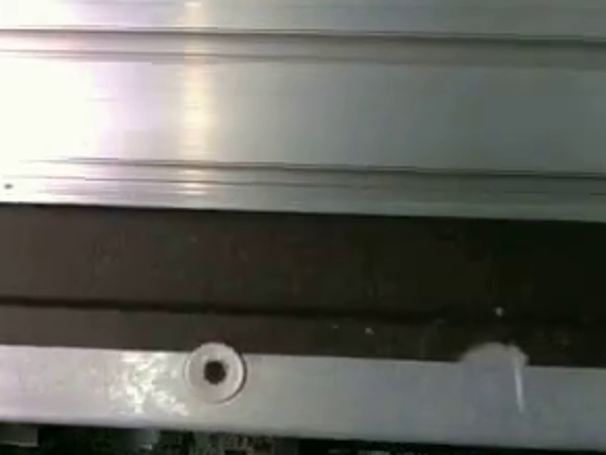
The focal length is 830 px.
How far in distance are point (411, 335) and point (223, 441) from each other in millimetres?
163

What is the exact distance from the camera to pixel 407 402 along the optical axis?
2.68 inches

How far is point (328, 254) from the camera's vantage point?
0.069m

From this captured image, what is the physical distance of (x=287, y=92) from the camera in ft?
0.739

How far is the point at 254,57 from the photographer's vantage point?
0.751 ft

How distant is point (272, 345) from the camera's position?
0.226 feet

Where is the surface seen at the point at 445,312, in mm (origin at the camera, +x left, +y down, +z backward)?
(-12, 7, -68)

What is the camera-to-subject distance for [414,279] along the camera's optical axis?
6.9 cm

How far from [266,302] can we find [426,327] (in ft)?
0.044

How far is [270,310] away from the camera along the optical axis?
69 mm

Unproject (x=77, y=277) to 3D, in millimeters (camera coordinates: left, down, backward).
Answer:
(19, 4, -70)

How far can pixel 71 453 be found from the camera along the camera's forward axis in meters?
0.225

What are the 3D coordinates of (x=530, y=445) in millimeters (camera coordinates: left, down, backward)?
(-19, 18, -67)

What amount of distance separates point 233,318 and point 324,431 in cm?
1.2

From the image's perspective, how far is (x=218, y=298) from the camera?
69mm

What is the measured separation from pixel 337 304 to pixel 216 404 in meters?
0.013
